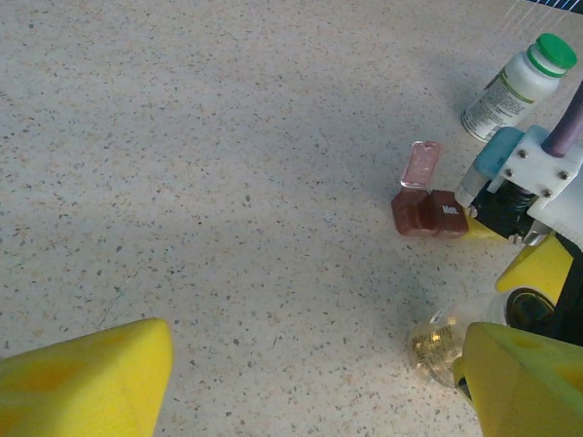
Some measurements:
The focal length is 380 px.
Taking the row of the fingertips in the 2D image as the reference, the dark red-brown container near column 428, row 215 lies above it.
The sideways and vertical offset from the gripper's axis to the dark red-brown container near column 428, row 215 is 90 mm to the right and 76 mm down.
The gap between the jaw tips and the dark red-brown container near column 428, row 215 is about 235 mm.
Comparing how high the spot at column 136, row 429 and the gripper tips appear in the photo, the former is lower.
